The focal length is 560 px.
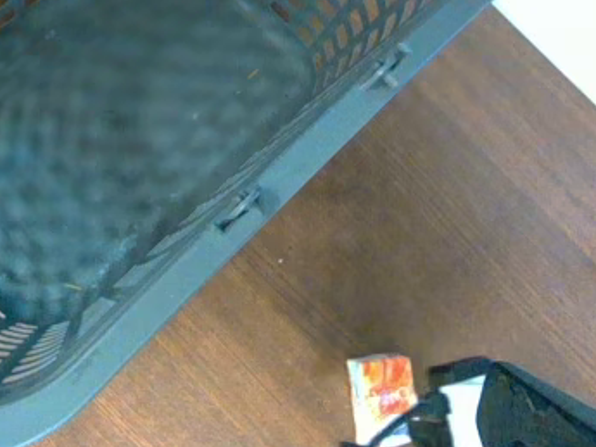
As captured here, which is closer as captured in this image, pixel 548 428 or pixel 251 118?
pixel 548 428

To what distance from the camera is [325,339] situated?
53.6cm

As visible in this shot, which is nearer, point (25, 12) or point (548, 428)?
point (548, 428)

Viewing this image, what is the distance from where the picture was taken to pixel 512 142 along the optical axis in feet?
2.101

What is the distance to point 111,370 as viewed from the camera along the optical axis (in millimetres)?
214

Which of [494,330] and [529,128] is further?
[529,128]

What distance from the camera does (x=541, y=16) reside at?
25.51 inches

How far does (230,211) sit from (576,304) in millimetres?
504

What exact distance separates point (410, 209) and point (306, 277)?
0.131 m

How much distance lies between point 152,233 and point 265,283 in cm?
11.6

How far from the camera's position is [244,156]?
0.514 metres

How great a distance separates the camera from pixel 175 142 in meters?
0.501

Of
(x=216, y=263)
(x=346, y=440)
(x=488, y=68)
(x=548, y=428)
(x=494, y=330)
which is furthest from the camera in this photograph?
(x=488, y=68)

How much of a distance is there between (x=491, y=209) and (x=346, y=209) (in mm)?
158

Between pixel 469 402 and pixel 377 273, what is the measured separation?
19.7 cm

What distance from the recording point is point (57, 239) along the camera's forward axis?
0.456 m

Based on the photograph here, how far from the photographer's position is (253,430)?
0.501 meters

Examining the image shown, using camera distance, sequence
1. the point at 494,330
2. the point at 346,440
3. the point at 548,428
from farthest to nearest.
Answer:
the point at 494,330, the point at 346,440, the point at 548,428

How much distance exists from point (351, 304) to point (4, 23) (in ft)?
1.349

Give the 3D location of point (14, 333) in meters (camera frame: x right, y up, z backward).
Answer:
(-0.213, -0.084, -0.397)

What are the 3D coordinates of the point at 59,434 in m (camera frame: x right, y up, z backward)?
(-0.200, -0.178, -0.451)

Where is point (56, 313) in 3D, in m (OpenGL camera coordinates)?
(-0.202, -0.076, -0.445)

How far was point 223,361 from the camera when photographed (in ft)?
1.651
